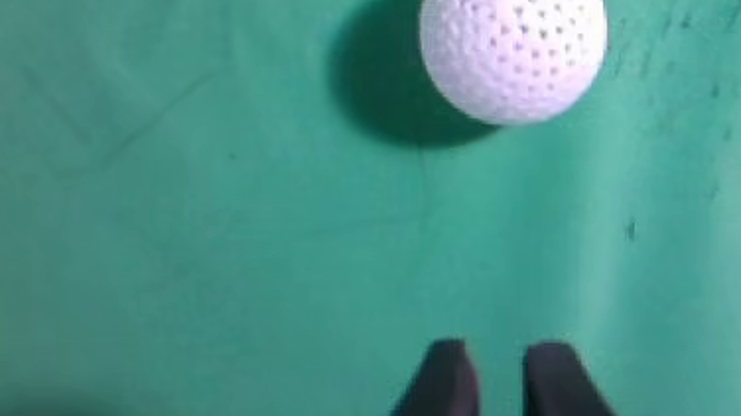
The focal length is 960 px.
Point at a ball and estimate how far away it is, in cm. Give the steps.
Location: (515, 28)
Opposite edges: (418, 30), (607, 30)
Size in the image = 607 - 418 = 189 px
True size ≈ 4.0 cm
Distance from the camera = focal length · true size / size in the image = 960 · 4.0 / 189 = 20.3 cm
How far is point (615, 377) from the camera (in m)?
0.229
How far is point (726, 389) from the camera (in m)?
0.229
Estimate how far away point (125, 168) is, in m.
0.225
